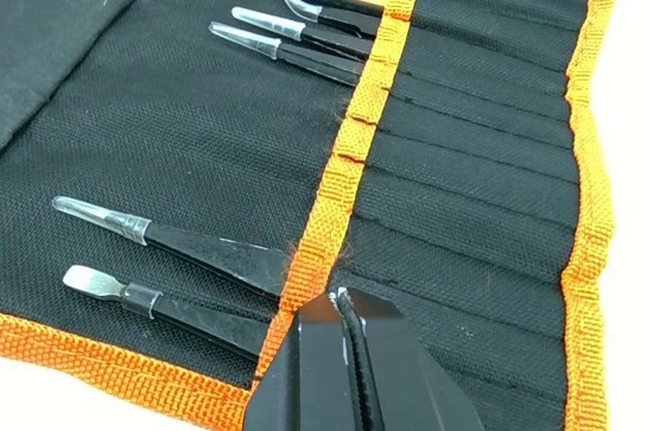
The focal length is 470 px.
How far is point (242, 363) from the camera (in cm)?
9.9
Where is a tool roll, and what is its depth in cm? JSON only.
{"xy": [429, 188], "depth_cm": 12.4}
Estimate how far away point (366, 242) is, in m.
0.117
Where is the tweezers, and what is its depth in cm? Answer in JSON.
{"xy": [357, 24], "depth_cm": 15.2}
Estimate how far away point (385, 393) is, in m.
0.063
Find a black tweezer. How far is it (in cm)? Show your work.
Pixel: (342, 69)
Edge pixels: (210, 26), (359, 75)
Span in the image = √((359 - 210)² + (75 - 26)²) = 157 px
Actual span ≈ 5.0 cm
Depth = focal length · actual span / span in the image = 470 · 5.0 / 157 = 15.0 cm
